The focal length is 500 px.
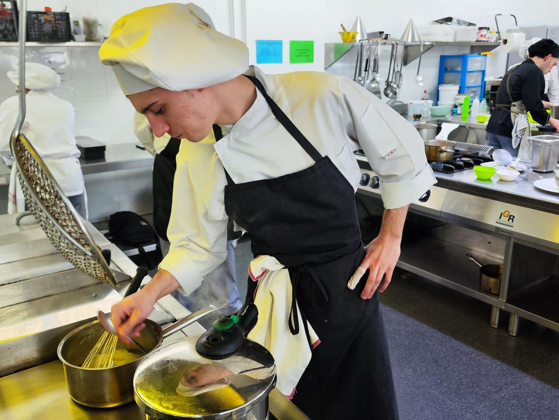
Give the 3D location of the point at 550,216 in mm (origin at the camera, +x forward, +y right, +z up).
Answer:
(2348, 1303, -30)

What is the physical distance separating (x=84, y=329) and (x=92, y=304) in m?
0.30

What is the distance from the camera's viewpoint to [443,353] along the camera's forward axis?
2.57 meters

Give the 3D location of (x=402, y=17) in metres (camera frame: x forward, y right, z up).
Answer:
(5.11, 1.28, 1.99)

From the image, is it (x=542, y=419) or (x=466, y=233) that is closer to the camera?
(x=542, y=419)

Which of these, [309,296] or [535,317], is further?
[535,317]

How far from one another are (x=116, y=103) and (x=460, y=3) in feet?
13.0

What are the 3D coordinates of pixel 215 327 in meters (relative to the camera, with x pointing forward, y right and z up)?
(0.77, -0.10, -0.18)

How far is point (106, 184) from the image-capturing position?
4251mm

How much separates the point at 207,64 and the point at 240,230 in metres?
0.63

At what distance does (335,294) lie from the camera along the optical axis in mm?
1288

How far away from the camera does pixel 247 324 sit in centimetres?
81

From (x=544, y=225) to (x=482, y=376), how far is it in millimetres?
786

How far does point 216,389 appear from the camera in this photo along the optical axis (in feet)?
2.20

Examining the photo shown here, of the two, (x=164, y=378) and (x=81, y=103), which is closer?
(x=164, y=378)

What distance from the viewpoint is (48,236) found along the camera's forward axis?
118cm

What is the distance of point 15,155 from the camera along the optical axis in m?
0.99

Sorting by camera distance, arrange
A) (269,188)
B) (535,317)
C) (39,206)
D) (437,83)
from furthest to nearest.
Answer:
(437,83), (535,317), (269,188), (39,206)

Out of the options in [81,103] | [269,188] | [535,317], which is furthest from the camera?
[81,103]

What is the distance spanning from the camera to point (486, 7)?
585 cm

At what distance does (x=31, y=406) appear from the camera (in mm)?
934

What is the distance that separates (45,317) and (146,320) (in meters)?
0.38

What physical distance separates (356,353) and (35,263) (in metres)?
0.97
